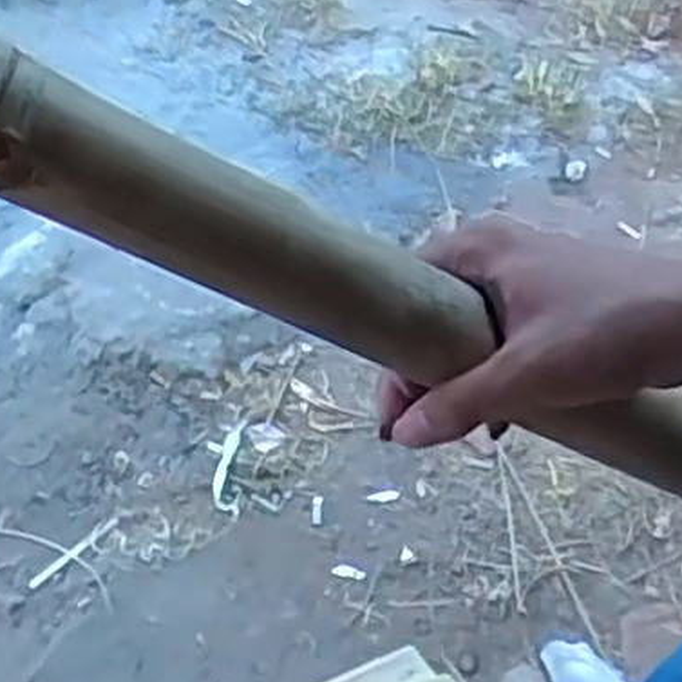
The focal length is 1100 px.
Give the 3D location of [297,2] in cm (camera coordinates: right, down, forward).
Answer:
(-7.7, -60.4, 194.6)

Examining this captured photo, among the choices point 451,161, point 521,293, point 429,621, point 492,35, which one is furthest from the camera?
point 492,35

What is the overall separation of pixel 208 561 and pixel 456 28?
1075 millimetres

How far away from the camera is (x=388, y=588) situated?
1.259m

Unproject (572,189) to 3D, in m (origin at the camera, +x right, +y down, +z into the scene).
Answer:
(0.358, -0.235, 1.684)

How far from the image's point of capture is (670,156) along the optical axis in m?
1.725

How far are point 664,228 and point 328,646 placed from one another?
31.96 inches

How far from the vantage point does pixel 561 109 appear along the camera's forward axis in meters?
1.798

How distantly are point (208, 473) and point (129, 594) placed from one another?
0.582 feet

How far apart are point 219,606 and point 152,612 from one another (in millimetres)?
73

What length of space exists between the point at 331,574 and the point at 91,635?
270 mm

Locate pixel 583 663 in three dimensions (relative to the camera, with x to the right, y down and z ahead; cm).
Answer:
(22.8, 30.2, 103.8)

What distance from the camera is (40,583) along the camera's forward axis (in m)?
1.262

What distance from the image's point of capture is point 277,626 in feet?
4.034

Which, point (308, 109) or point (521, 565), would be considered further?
point (308, 109)

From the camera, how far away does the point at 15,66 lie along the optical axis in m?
0.323

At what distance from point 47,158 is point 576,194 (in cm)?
143.6

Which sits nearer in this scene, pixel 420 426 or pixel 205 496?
pixel 420 426

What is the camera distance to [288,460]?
4.469 ft

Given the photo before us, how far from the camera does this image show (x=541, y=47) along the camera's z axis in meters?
1.920

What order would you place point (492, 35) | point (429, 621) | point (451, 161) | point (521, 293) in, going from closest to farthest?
1. point (521, 293)
2. point (429, 621)
3. point (451, 161)
4. point (492, 35)

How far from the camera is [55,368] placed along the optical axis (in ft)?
4.649
